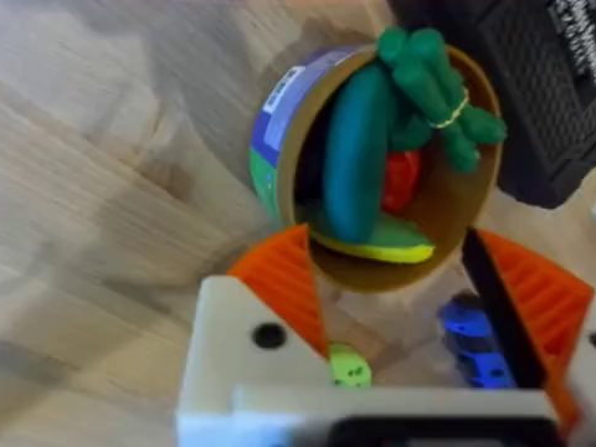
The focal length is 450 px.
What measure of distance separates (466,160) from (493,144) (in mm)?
28

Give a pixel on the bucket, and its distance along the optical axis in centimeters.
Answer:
(283, 144), 22.5 centimeters

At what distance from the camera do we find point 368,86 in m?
0.217

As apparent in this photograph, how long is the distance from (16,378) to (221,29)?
261 millimetres

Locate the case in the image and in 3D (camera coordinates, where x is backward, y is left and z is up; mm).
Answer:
(559,75), at (-320, -180, 102)

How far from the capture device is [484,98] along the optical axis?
25.0 cm

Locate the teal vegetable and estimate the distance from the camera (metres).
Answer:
[355,149], 0.221 metres

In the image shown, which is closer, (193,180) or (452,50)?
(452,50)

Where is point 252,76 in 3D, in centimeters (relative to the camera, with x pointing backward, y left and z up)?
(-28.9, 2.9, 9.4)

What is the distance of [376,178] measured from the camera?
0.232m

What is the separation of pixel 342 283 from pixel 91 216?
0.159m

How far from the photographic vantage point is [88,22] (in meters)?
0.240

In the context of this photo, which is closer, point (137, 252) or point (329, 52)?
point (329, 52)

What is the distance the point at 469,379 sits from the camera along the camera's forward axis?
49.7cm

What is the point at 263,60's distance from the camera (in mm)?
289

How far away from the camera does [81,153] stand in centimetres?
26.1

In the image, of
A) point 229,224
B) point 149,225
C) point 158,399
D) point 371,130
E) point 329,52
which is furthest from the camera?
point 158,399

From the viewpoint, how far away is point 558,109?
13.09 inches

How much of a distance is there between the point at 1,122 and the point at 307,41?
0.187 m

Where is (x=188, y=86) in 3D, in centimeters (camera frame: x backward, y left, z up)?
(-27.4, 6.7, 8.3)
